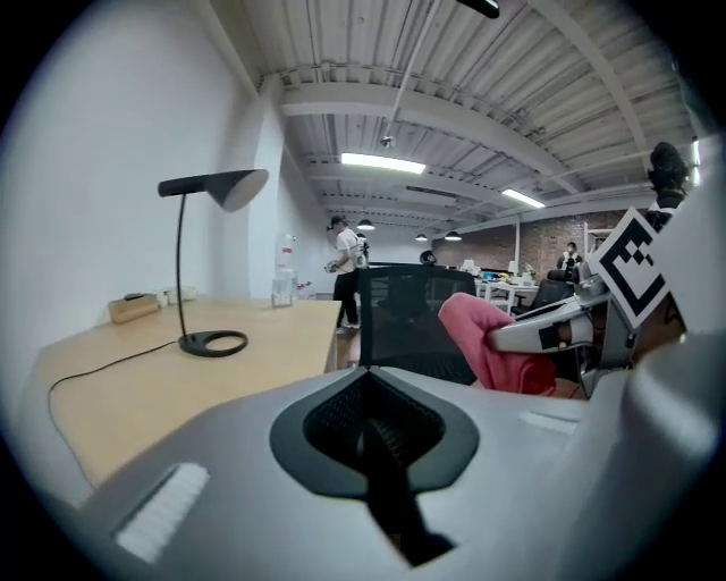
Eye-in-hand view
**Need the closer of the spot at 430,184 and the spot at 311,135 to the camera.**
the spot at 311,135

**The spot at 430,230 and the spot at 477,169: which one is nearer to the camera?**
the spot at 477,169

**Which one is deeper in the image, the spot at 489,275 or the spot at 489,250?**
the spot at 489,250

